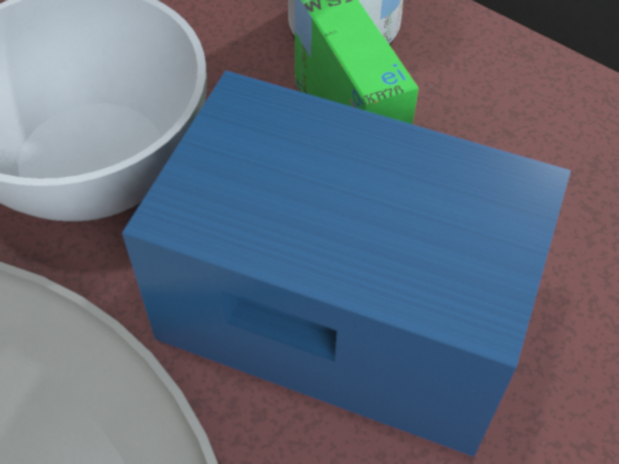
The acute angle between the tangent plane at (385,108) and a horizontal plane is 90 degrees.
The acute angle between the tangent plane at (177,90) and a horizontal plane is 62 degrees.
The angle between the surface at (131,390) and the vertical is 64 degrees.
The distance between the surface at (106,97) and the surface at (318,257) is 16.7 cm.
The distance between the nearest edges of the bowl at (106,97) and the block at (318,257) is 1.2 cm.
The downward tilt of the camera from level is 55 degrees.
